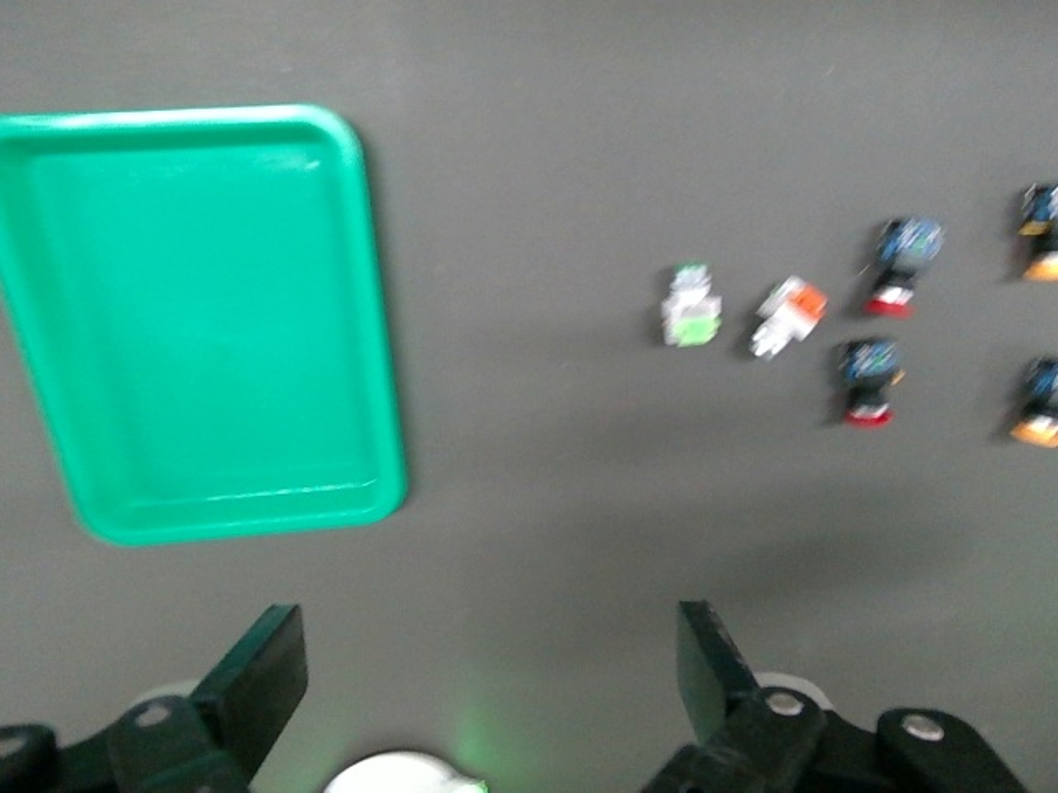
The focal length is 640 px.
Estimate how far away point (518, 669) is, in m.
0.659
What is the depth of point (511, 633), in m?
0.643
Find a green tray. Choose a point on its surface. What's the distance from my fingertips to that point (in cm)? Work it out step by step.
Where the fingertips would meet: at (493, 645), depth ≈ 16.4 cm
Green tray: at (189, 271), depth ≈ 49.4 cm
Ahead = object depth - fingertip depth = 49.4 - 16.4 = 33.0 cm
Right of the fingertips ≈ -25.7 cm
Down from the fingertips ≈ -16.5 cm
Straight-line distance = √(ahead² + right² + down²) = √(33.0² + (-25.7)² + (-16.5)²) = 45.0 cm
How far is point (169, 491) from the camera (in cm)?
55.5
